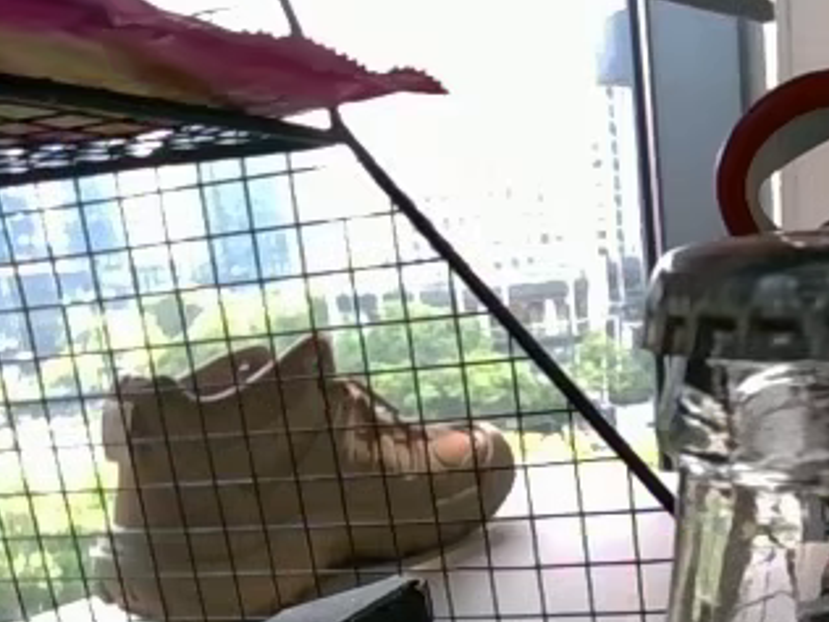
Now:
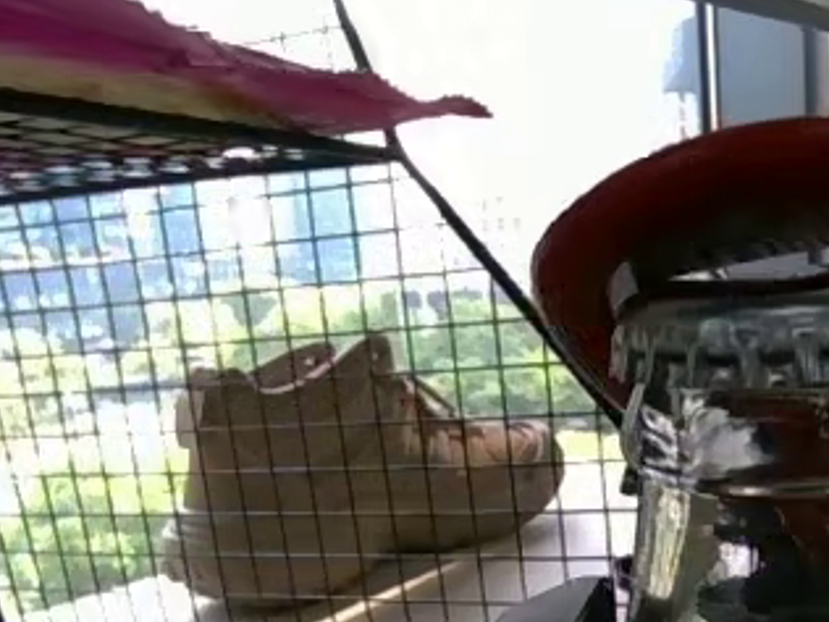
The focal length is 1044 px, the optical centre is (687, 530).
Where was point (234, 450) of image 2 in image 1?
[170, 461]
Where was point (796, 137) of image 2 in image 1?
moved
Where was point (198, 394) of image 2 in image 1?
[127, 404]
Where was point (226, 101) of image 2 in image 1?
[152, 71]
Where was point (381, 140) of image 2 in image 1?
[325, 121]
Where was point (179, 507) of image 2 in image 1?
[111, 525]
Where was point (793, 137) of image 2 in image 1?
moved
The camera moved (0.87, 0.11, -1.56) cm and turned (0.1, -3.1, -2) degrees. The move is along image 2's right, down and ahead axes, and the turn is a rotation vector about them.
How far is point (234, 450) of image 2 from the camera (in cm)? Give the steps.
Same point in image 1: (170, 461)
Lens distortion: small
Without the rotation = (170, 461) rotated by (-0.1, 3.1, 2) degrees = (241, 448)
Disparity in x = 241 - 234 = 7 px, too small to triangulate
Depth by eye ~ 50.0 cm
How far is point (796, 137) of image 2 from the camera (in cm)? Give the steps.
Same point in image 1: it moved, so can't triangulate
Depth by eye ~ 7.4 cm
